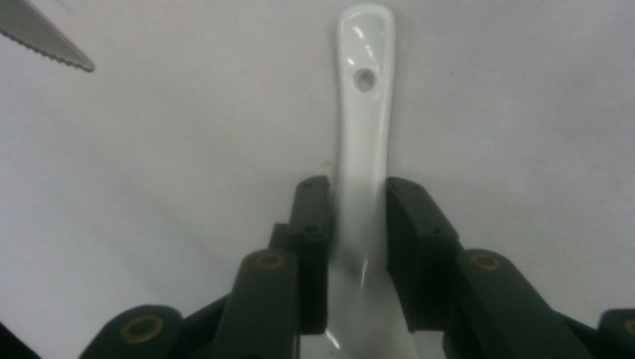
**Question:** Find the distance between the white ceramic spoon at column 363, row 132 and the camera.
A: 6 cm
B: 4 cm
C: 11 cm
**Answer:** C

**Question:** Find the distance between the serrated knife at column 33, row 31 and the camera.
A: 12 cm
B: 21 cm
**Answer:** A

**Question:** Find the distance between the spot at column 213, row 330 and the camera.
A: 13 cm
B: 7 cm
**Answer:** B

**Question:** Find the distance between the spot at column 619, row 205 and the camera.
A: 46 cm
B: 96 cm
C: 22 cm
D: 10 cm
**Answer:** D

